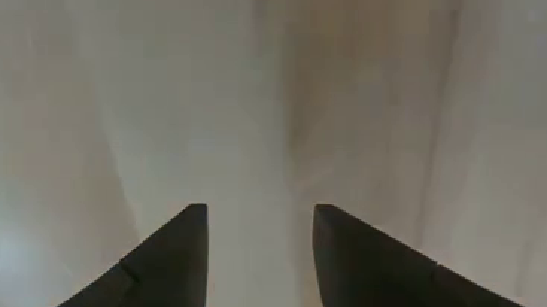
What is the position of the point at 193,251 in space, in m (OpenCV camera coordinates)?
(-0.014, 0.016, 0.081)

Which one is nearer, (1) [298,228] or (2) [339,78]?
(2) [339,78]

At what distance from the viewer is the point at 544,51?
107 millimetres

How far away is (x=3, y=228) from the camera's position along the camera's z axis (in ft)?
0.428

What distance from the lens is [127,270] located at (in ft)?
0.231

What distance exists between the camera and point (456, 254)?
143 millimetres

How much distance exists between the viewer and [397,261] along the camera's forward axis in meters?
0.079

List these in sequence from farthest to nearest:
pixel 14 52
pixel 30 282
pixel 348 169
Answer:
pixel 30 282
pixel 348 169
pixel 14 52

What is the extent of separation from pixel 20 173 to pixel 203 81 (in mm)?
56

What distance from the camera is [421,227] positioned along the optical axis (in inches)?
5.36

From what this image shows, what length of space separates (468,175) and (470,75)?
0.093ft

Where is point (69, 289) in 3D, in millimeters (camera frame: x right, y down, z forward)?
(-64, 43, 147)

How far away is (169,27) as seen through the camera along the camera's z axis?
9.8 centimetres

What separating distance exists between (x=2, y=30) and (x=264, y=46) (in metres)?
0.056

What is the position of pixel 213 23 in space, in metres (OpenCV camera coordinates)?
(-0.012, -0.027, 0.098)

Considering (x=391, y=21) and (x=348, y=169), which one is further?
(x=348, y=169)

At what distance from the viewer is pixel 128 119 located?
0.364 feet

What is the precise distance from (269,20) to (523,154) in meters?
0.070

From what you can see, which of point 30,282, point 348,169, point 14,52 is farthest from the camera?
point 30,282

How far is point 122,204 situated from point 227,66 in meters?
0.050

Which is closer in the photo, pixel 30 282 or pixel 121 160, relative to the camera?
pixel 121 160

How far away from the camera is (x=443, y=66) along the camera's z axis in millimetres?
107

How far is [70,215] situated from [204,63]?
60 millimetres
